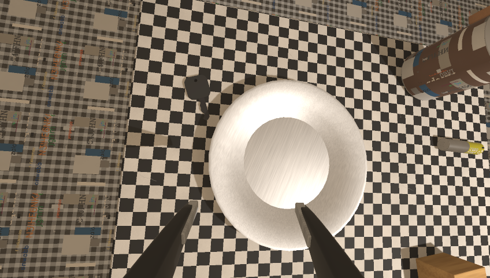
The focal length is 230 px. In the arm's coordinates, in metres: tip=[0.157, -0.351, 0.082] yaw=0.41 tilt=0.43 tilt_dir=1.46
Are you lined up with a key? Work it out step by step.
Key: at (199, 91)
Where the gripper would land: (228, 191)
Error right in the image ≈ -0.037 m
Error up in the image ≈ 0.115 m
Image right, in the arm's axes = (cos(yaw), sin(yaw)) = (cos(0.41), sin(0.41)) = (0.917, 0.399)
Image up, in the arm's axes = (-sin(yaw), cos(yaw)) = (-0.399, 0.917)
Move = error right * image right + error up * image up = -0.037 * (0.917, 0.399) + 0.115 * (-0.399, 0.917) = (-0.080, 0.091) m
Target = tip + move = (0.157, -0.351) + (-0.080, 0.091) = (0.077, -0.260) m
Length of the move = sqrt((-0.080)^2 + 0.091^2) = 0.121 m
Lined up (within 0.02 m)? 0.121 >= 0.02, so no
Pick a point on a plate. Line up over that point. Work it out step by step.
Plate: at (286, 162)
Where the gripper would land: (228, 191)
Error right in the image ≈ 0.074 m
Error up in the image ≈ 0.033 m
Image right, in the arm's axes = (cos(yaw), sin(yaw)) = (cos(0.41), sin(0.41)) = (0.917, 0.399)
Image up, in the arm's axes = (-sin(yaw), cos(yaw)) = (-0.399, 0.917)
Move = error right * image right + error up * image up = 0.074 * (0.917, 0.399) + 0.033 * (-0.399, 0.917) = (0.055, 0.060) m
Target = tip + move = (0.157, -0.351) + (0.055, 0.060) = (0.212, -0.291) m
Length of the move = sqrt(0.055^2 + 0.060^2) = 0.081 m
Lined up to begin with (within 0.02 m)? 0.081 >= 0.02, so no
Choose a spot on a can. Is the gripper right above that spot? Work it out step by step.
Can: at (450, 63)
Where the gripper would land: (228, 191)
Error right in the image ≈ 0.258 m
Error up in the image ≈ 0.154 m
Image right, in the arm's axes = (cos(yaw), sin(yaw)) = (cos(0.41), sin(0.41)) = (0.917, 0.399)
Image up, in the arm's axes = (-sin(yaw), cos(yaw)) = (-0.399, 0.917)
Move = error right * image right + error up * image up = 0.258 * (0.917, 0.399) + 0.154 * (-0.399, 0.917) = (0.175, 0.244) m
Target = tip + move = (0.157, -0.351) + (0.175, 0.244) = (0.332, -0.107) m
Length of the move = sqrt(0.175^2 + 0.244^2) = 0.300 m
Lined up (within 0.02 m)? 0.300 >= 0.02, so no
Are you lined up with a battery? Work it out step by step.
Battery: at (460, 146)
Where the gripper would land: (228, 191)
Error right in the image ≈ 0.336 m
Error up in the image ≈ 0.060 m
Image right, in the arm's axes = (cos(yaw), sin(yaw)) = (cos(0.41), sin(0.41)) = (0.917, 0.399)
Image up, in the arm's axes = (-sin(yaw), cos(yaw)) = (-0.399, 0.917)
Move = error right * image right + error up * image up = 0.336 * (0.917, 0.399) + 0.060 * (-0.399, 0.917) = (0.284, 0.189) m
Target = tip + move = (0.157, -0.351) + (0.284, 0.189) = (0.441, -0.162) m
Length of the move = sqrt(0.284^2 + 0.189^2) = 0.341 m
Lined up (within 0.02 m)? 0.341 >= 0.02, so no
